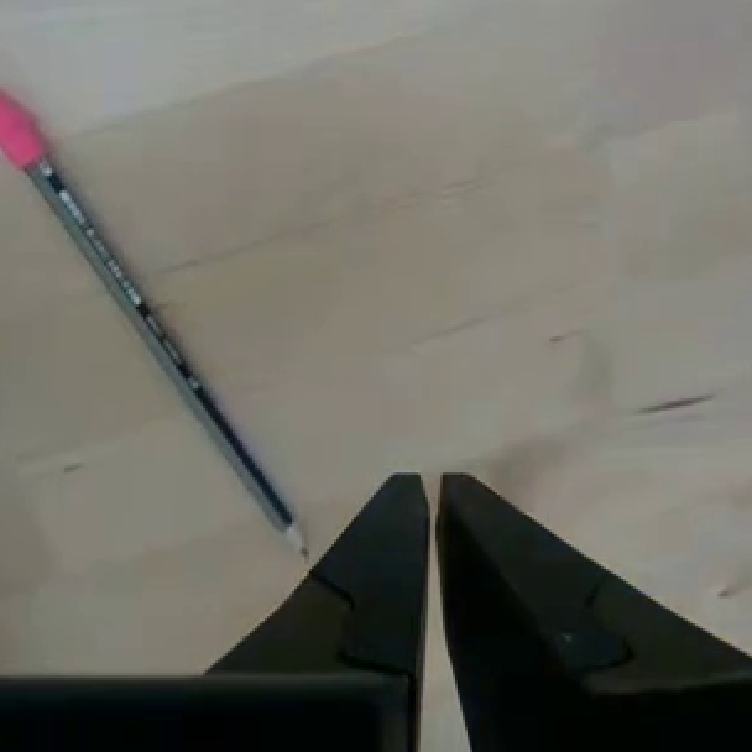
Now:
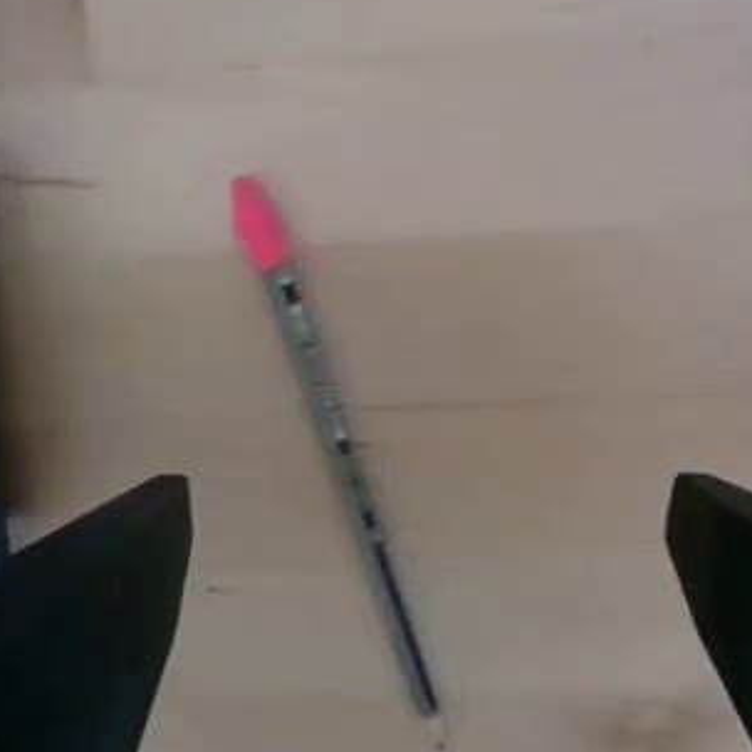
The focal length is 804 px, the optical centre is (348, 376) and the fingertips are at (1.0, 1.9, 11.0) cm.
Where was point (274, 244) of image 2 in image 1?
[28, 142]
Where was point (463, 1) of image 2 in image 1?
out of view
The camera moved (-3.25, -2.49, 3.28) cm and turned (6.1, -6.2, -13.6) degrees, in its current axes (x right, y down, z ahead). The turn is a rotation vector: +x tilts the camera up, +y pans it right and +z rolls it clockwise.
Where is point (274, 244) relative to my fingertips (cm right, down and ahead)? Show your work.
Match in image 1: (28, 142)
Lens distortion: small
With the camera's turn undone = (28, 142) rotated by (-6.1, 6.2, 13.6) degrees = (181, 184)
Disparity in x = 181 - 274 = -93 px
Pixels from centre = 181 - 348 = -167 px
Depth = (focal length × move right - pixels from centre × move ahead) / disparity = (804 × (-3.25) - (-167) × 3.28) / (-93) = (-2613 - (-547.76)) / (-93) = -2065.24 / (-93) = 22.2 cm
Right of the camera = (x - centre x) × depth / focal length = (274 - 348) × 22.2 / 804 = -2.0 cm
Down from the camera = (y - centre y) × depth / focal length = (244 - 376) × 22.2 / 804 = -3.6 cm
Offset = (right, down, depth) - fingertips = (-2.0, -3.6, 22.2) - (1.0, 1.9, 11.0) = (-3.0, -5.5, 11.2) cm
Between the fingers? no
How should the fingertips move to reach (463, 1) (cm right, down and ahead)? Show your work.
Match in image 1: out of view, so can't triangulate
Depth by eye ≈ 20.5 cm
Right of the camera ≈ 3.0 cm
Down from the camera ≈ -9.7 cm
Offset = (right, down, depth) - fingertips = (3.0, -9.7, 20.5) - (1.0, 1.9, 11.0) = (2.0, -11.6, 9.5) cm
Between the fingers? no
